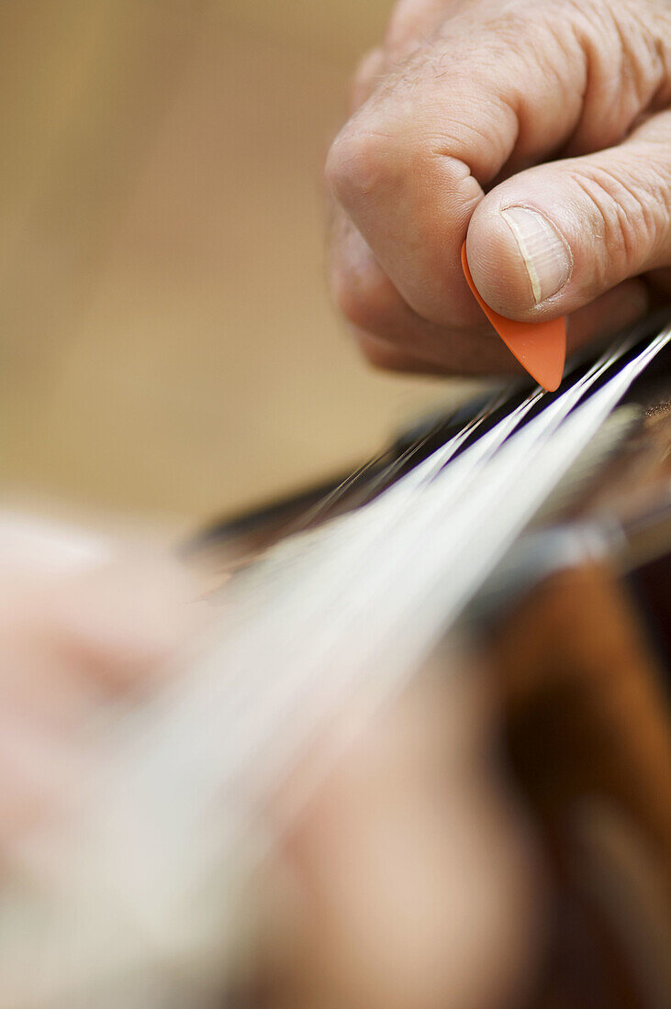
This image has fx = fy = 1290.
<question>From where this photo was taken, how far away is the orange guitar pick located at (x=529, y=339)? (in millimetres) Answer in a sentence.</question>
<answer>The depth of the orange guitar pick located at (x=529, y=339) is 197 millimetres.</answer>
